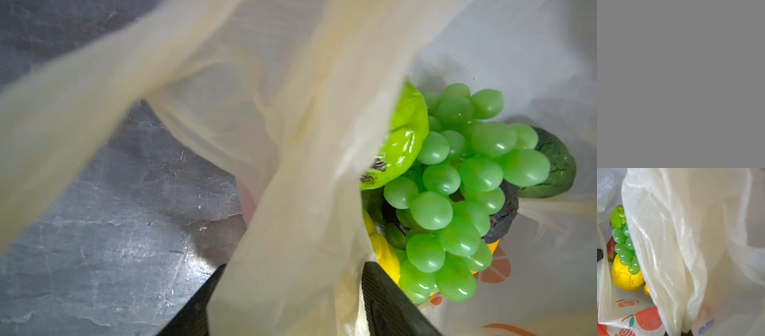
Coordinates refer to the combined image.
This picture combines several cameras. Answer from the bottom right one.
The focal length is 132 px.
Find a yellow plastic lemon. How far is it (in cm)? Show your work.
Location: (626, 275)
Endpoints: (612, 266), (640, 287)
Size in pixels = √((640 - 612)² + (287 - 266)²) = 35 px
Real size ≈ 5.7 cm
Distance = focal length × real size / size in pixels = 132 × 5.7 / 35 = 21.5 cm
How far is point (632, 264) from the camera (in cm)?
19.8
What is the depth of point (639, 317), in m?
0.171
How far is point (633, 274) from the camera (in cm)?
20.3
